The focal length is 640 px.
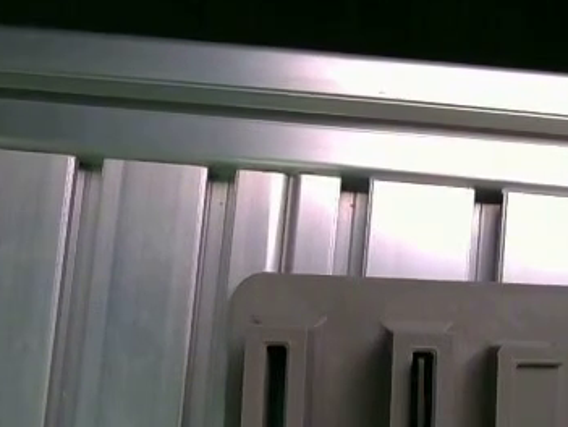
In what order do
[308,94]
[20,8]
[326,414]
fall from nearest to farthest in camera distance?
[326,414]
[308,94]
[20,8]

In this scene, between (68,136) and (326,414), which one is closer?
(326,414)

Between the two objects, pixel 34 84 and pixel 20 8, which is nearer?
pixel 34 84

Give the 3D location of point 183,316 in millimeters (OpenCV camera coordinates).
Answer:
(-29, 30, 188)

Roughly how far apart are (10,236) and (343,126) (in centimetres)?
10.2

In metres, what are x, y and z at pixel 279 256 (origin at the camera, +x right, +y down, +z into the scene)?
(-0.001, 0.013, 0.189)

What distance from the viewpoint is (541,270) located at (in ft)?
0.59

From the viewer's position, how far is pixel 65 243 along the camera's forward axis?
195 mm

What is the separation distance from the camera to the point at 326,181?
0.627 feet

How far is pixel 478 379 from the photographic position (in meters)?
0.17

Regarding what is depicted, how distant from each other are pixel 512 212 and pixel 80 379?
0.13 m

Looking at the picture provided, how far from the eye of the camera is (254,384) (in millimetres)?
155

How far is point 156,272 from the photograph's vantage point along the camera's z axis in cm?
19.1

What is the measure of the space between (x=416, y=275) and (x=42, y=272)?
108 millimetres

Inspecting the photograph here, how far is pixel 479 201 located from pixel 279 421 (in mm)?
88

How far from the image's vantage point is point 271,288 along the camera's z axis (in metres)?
0.18

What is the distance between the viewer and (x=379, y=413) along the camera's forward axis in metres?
0.17

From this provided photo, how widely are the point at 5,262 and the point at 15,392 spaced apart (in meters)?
0.04

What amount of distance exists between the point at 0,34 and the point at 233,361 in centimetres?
11.9

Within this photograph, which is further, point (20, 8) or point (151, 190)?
point (20, 8)

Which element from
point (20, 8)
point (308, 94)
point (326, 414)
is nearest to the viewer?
point (326, 414)

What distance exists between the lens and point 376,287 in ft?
0.58

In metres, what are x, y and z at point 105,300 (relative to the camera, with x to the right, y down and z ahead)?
(-0.051, 0.025, 0.191)
